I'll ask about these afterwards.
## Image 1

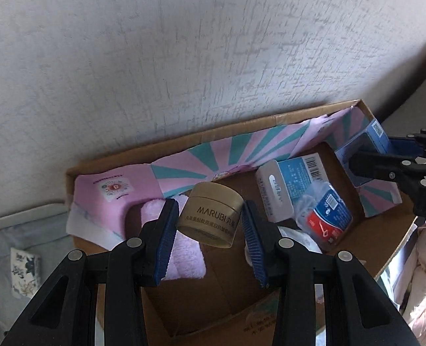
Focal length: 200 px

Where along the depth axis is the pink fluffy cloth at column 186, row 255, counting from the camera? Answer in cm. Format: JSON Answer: {"answer_cm": 19.3}
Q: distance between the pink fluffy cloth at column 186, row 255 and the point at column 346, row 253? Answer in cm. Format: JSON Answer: {"answer_cm": 16.0}
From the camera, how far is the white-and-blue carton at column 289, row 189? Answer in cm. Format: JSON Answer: {"answer_cm": 20.6}
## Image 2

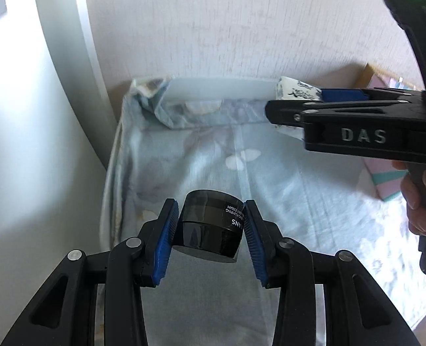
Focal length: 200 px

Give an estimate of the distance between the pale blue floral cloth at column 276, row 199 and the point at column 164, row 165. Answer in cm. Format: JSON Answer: {"answer_cm": 12.6}
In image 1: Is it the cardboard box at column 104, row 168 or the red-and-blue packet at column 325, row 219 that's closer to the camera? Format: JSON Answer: {"answer": "cardboard box"}
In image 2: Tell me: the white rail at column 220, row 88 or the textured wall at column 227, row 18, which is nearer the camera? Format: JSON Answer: {"answer": "textured wall"}
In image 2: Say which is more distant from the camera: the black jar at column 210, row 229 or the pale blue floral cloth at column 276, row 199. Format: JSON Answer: {"answer": "pale blue floral cloth"}
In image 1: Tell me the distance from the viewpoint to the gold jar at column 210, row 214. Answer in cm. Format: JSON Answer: {"answer_cm": 10.6}
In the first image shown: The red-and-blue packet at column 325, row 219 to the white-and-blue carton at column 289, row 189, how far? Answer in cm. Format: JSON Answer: {"answer_cm": 5.5}
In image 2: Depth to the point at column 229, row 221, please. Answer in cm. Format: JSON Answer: {"answer_cm": 10.5}
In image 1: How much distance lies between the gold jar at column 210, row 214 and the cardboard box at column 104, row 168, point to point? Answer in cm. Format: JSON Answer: {"answer_cm": 8.8}
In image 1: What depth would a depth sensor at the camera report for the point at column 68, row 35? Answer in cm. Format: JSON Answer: {"answer_cm": 5.7}
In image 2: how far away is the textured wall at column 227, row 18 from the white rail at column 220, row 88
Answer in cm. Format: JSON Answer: {"answer_cm": 9.4}
